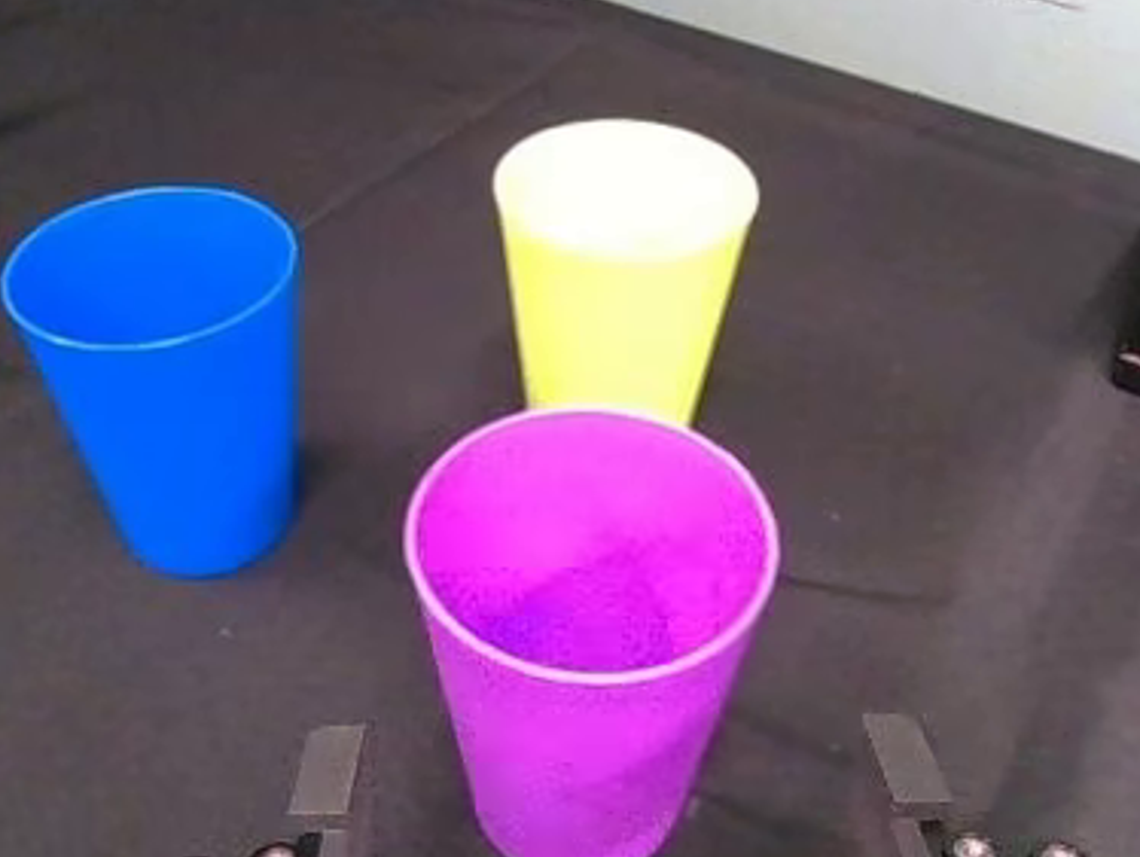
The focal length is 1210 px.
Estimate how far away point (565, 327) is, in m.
0.292
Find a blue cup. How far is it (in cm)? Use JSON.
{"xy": [156, 373], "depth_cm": 24.7}
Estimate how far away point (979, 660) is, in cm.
28.7
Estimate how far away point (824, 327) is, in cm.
38.6
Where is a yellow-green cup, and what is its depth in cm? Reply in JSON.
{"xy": [626, 266], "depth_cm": 27.2}
